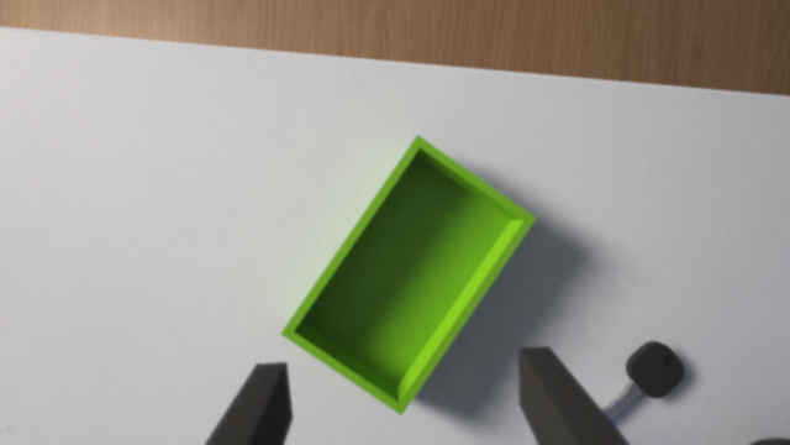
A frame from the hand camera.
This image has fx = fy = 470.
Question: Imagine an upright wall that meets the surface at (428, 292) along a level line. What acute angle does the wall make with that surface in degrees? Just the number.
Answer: 90

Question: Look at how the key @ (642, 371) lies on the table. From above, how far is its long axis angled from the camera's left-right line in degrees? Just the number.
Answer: 40

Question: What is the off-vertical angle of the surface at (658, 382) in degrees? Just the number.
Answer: 90

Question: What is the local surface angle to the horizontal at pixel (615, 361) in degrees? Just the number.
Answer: 0

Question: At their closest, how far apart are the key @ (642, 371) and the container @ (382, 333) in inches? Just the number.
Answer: 3

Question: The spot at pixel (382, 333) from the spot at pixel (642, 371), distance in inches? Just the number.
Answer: 4

